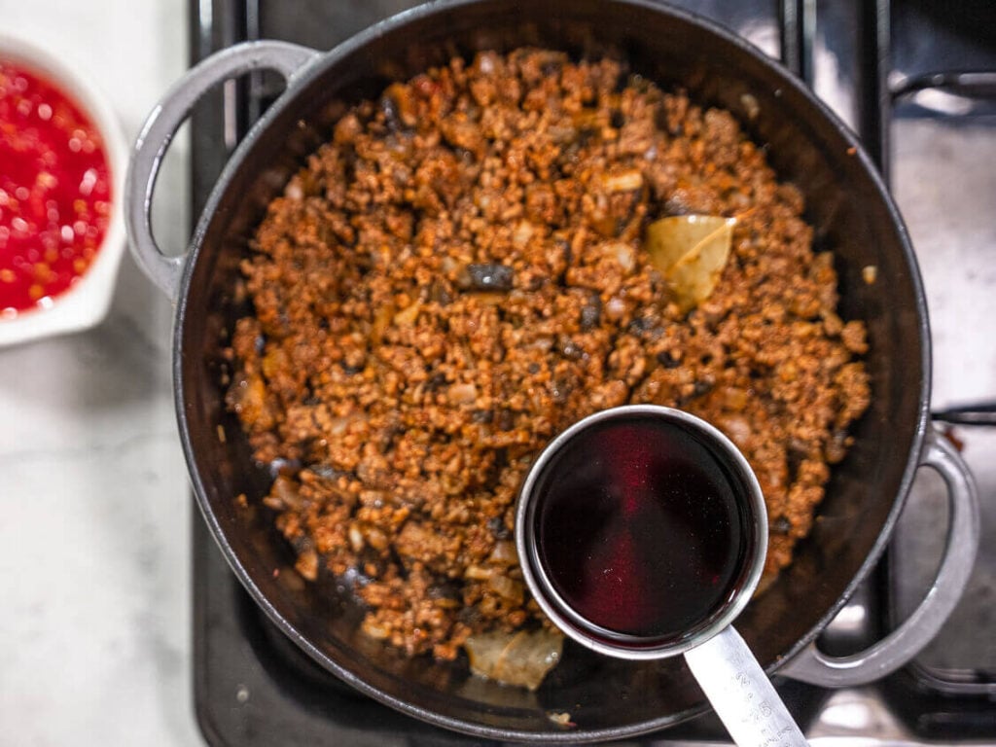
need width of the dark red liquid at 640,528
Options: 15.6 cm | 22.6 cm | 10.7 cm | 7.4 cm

7.4 cm

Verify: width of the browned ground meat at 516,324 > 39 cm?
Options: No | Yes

No

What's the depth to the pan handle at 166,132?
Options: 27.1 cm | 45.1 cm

45.1 cm

